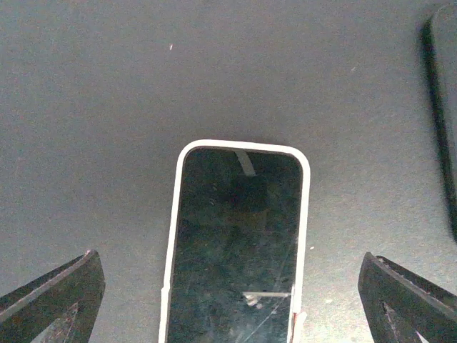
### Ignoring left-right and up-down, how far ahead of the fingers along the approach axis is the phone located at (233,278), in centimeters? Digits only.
4.8

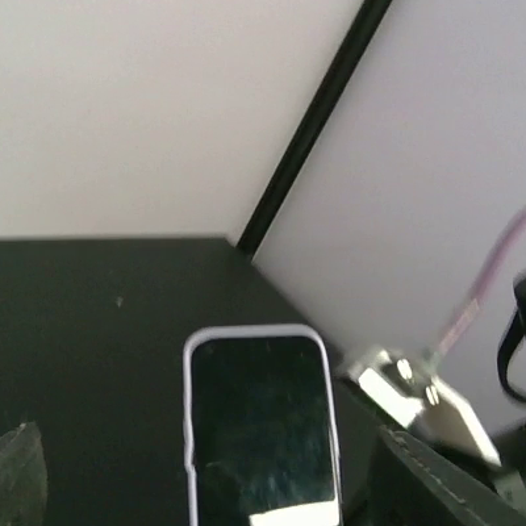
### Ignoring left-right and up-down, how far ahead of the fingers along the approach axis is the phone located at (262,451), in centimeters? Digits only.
11.5

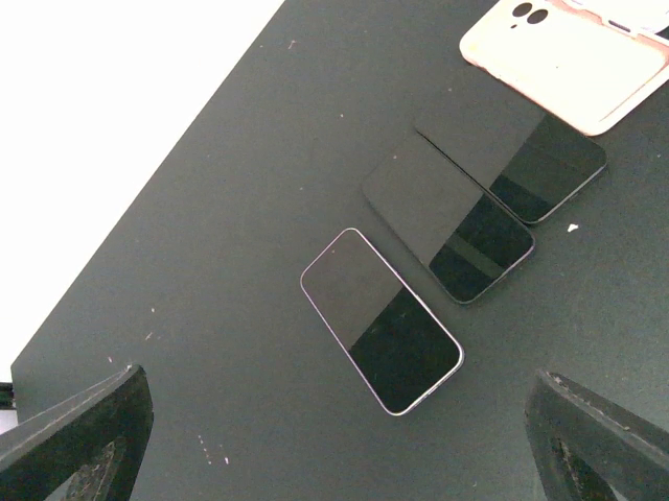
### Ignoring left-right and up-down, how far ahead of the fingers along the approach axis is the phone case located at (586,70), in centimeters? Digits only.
25.6

